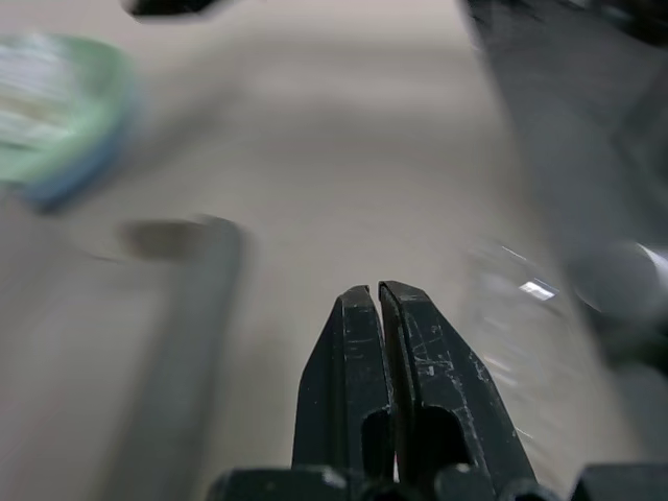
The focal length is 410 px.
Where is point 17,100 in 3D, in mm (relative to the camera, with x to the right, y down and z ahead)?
(-215, -104, 276)

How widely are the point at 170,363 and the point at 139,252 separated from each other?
0.074 metres

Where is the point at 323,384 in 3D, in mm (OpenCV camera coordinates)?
(-2, 21, 67)

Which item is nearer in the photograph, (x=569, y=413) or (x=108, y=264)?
(x=569, y=413)

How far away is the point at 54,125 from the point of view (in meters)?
0.258

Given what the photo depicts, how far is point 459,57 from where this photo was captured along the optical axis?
12.35 inches

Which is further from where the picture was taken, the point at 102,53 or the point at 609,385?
the point at 102,53

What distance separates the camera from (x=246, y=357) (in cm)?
16.4

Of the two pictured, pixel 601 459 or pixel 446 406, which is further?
pixel 601 459

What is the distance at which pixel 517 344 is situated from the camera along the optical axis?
0.559ft

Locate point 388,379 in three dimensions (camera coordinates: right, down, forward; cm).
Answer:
(0.9, 2.0, 6.5)

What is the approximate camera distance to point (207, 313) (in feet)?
0.531

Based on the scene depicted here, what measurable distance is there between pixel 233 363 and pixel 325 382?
10.6 centimetres

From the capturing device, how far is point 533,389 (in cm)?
15.9

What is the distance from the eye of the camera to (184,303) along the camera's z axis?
154mm

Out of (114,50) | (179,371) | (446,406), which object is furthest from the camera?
(114,50)

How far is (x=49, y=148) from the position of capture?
24.3 centimetres

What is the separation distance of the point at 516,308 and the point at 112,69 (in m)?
0.284

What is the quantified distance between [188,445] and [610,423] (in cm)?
15.3

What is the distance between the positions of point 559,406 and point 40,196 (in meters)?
0.265

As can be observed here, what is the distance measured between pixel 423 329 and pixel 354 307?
1.5cm

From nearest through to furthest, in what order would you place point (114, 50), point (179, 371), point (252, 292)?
point (179, 371)
point (252, 292)
point (114, 50)

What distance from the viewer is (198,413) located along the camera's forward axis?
14.3 centimetres
